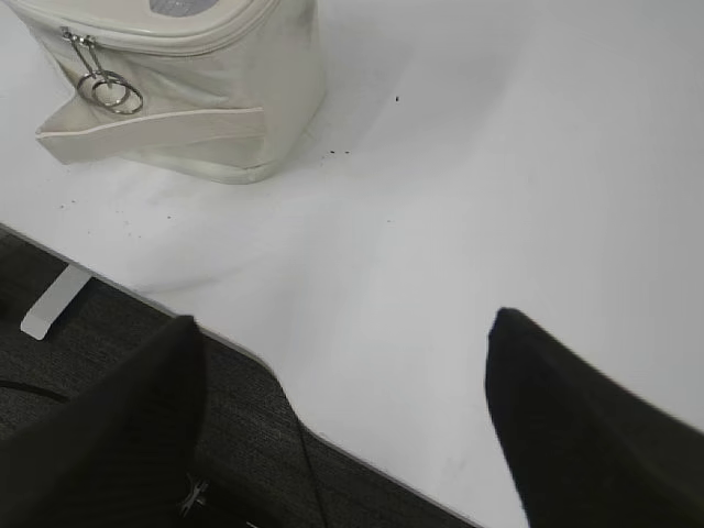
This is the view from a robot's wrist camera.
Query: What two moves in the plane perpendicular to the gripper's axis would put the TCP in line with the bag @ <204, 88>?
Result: Left 80 mm; up 25 mm.
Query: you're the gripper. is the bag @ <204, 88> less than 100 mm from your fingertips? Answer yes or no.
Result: No.
